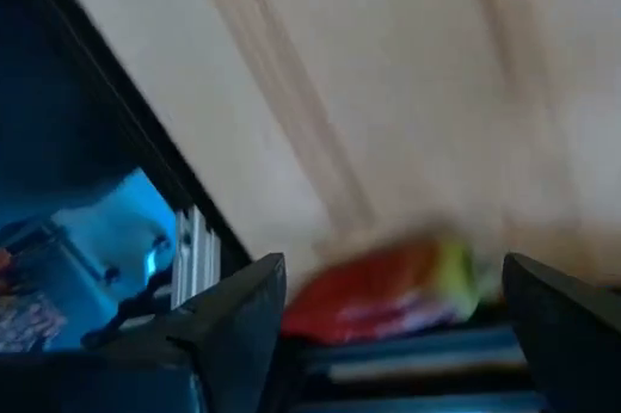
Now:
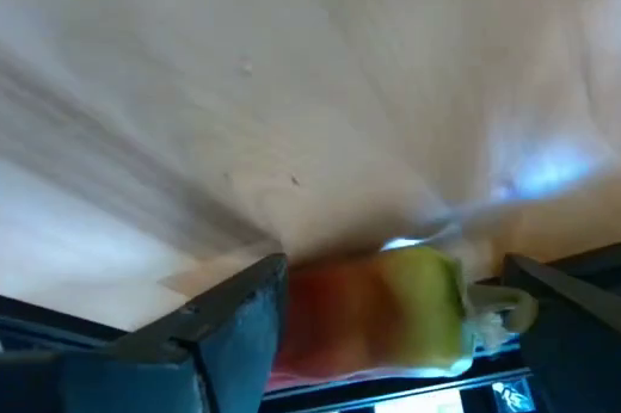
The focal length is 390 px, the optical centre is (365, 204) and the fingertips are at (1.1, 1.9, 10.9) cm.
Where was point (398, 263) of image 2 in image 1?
[442, 246]
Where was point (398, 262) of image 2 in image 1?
[442, 246]
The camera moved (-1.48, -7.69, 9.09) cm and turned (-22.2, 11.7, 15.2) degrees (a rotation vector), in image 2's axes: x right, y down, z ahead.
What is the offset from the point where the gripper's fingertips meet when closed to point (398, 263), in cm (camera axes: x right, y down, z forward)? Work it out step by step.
Match in image 1: (442, 246)
Lens distortion: small
Corrected for the turn = (442, 246) rotated by (22.2, -11.7, -15.2) degrees = (351, 82)
Shift in y = 82 - 263 = -181 px
Pixels from centre = 82 - 204 = -122 px
Depth = (focal length × move down - pixels from centre × move ahead) / shift = (390 × (-7.69) - (-122) × 9.09) / (-181) = (-2999.1 - (-1108.98)) / (-181) = -1890.12 / (-181) = 10.4 cm
Right of the camera = (x - centre x) × depth / focal length = (398 - 365) × 10.4 / 390 = 0.9 cm
Down from the camera = (y - centre y) × depth / focal length = (263 - 204) × 10.4 / 390 = 1.6 cm
From the fingertips = (right, down, depth) - fingertips = (0.9, 1.6, 10.4) - (1.1, 1.9, 10.9) = (-0.2, -0.3, -0.5) cm
Between the fingers? yes
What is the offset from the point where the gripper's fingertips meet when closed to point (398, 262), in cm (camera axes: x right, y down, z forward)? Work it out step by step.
Match in image 1: (442, 246)
Lens distortion: small
Corrected for the turn = (442, 246) rotated by (22.2, -11.7, -15.2) degrees = (351, 82)
Shift in y = 82 - 262 = -180 px
Pixels from centre = 82 - 204 = -122 px
Depth = (focal length × move down - pixels from centre × move ahead) / shift = (390 × (-7.69) - (-122) × 9.09) / (-180) = (-2999.1 - (-1108.98)) / (-180) = -1890.12 / (-180) = 10.5 cm
Right of the camera = (x - centre x) × depth / focal length = (398 - 365) × 10.5 / 390 = 0.9 cm
Down from the camera = (y - centre y) × depth / focal length = (262 - 204) × 10.5 / 390 = 1.6 cm
From the fingertips = (right, down, depth) - fingertips = (0.9, 1.6, 10.5) - (1.1, 1.9, 10.9) = (-0.2, -0.3, -0.4) cm
Between the fingers? yes
